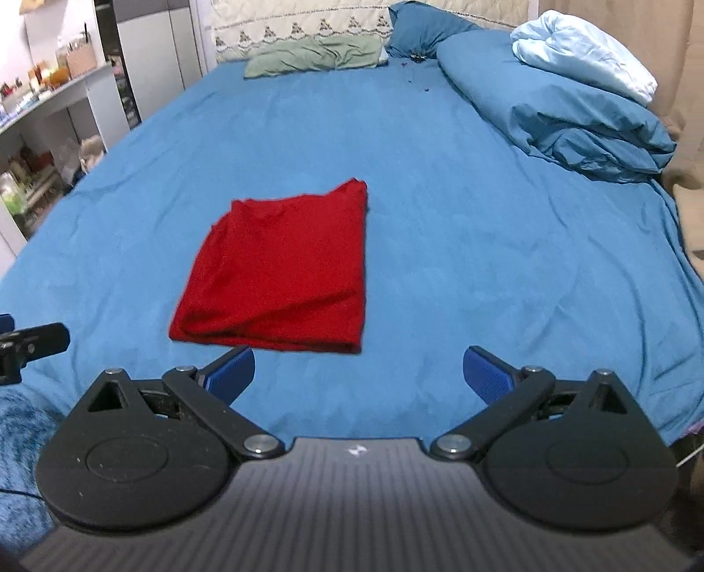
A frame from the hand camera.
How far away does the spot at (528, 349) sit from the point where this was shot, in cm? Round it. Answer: 37cm.
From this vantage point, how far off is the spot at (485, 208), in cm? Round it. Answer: 57cm.
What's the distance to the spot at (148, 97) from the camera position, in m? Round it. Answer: 1.35m.
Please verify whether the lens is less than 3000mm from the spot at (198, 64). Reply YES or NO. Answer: YES.
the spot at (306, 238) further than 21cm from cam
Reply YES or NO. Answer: YES.
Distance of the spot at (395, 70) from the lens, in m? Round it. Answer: 1.28m.
